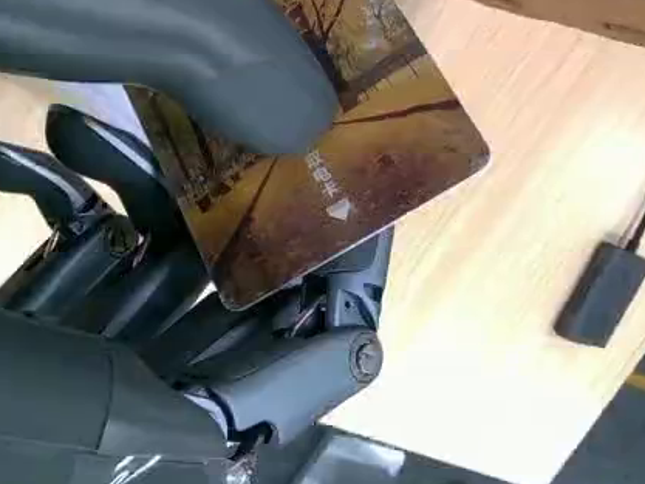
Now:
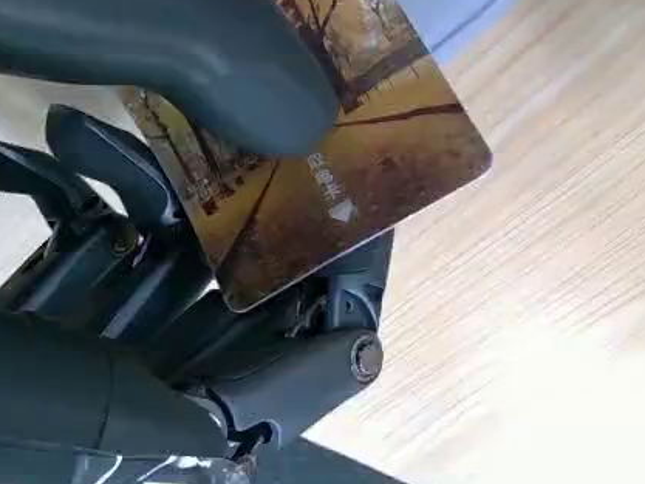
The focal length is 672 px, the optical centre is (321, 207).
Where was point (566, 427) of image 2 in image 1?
[445, 340]
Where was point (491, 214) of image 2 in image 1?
hidden
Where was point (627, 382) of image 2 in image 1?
[474, 286]
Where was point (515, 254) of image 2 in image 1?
hidden
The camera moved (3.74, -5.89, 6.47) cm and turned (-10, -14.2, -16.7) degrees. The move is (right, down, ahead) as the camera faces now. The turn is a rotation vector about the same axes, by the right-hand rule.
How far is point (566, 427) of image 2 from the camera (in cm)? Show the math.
In image 1: (445, 340)
Lens distortion: small
Corrected for the turn = (445, 340) rotated by (10, 14.2, 16.7) degrees = (592, 284)
Disparity in y = 284 - 427 = -143 px
Pixels from centre = 284 - 207 = 77 px
Depth = (focal length * move down - pixels from centre * move ahead) / disparity = (672 * (-5.89) - 77 * 6.47) / (-143) = (-3958.08 - 498.19) / (-143) = -4456.27 / (-143) = 31.2 cm
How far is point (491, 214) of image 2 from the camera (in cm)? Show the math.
In image 1: hidden, so can't triangulate
Depth ≈ 21.2 cm
